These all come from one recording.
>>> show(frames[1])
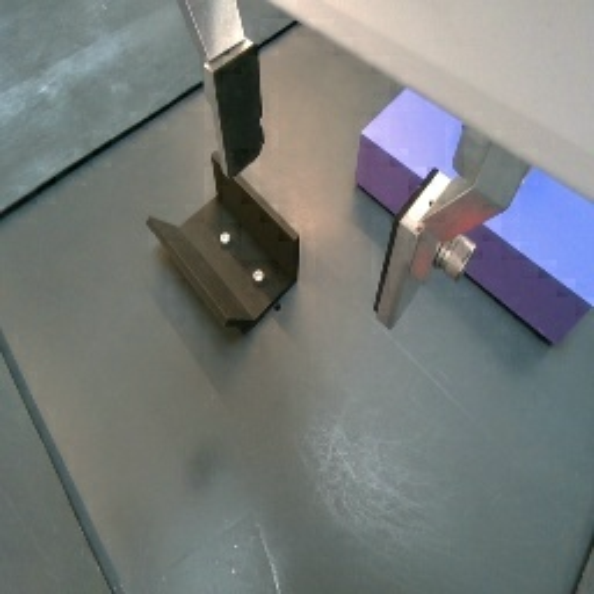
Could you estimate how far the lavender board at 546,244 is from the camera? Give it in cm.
31 cm

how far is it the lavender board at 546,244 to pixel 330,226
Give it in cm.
20 cm

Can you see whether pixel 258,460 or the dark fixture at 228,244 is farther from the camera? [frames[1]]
the dark fixture at 228,244

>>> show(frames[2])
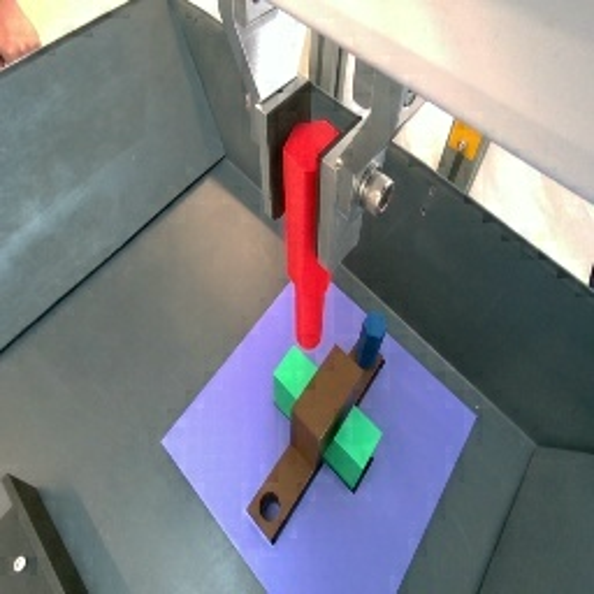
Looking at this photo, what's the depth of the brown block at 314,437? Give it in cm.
29 cm

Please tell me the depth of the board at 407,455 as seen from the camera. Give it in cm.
36 cm

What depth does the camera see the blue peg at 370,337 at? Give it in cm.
34 cm

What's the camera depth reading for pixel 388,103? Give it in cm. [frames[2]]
9 cm

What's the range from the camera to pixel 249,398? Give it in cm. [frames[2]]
38 cm

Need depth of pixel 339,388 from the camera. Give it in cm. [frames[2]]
30 cm

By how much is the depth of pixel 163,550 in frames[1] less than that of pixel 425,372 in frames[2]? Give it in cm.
14 cm

